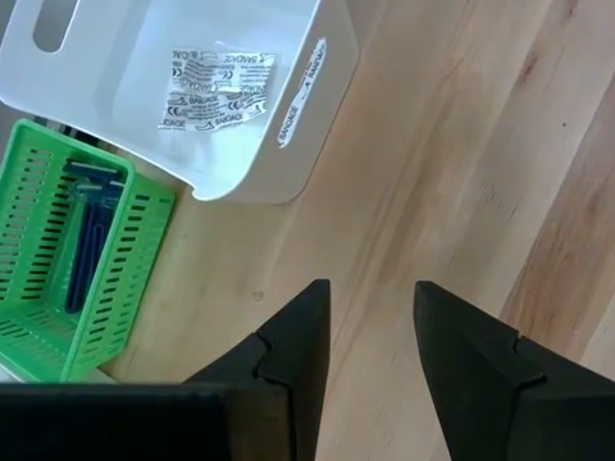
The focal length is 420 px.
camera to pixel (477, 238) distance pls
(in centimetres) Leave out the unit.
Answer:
22.6
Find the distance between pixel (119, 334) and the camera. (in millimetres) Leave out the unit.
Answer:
299
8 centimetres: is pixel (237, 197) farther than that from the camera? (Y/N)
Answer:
Y
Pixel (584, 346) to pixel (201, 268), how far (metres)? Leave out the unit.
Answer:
0.236
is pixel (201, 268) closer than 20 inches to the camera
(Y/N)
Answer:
Y
